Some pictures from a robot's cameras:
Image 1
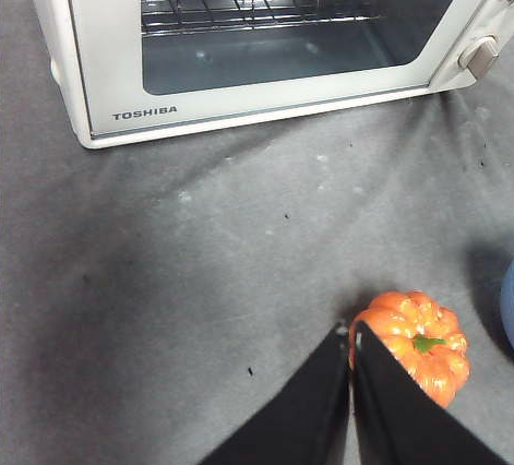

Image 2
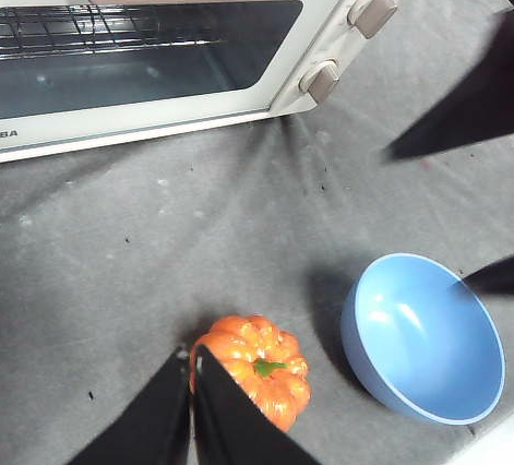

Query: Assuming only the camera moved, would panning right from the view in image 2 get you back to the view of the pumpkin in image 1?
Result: no
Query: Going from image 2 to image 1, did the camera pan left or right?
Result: left
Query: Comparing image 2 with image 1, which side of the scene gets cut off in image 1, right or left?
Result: right
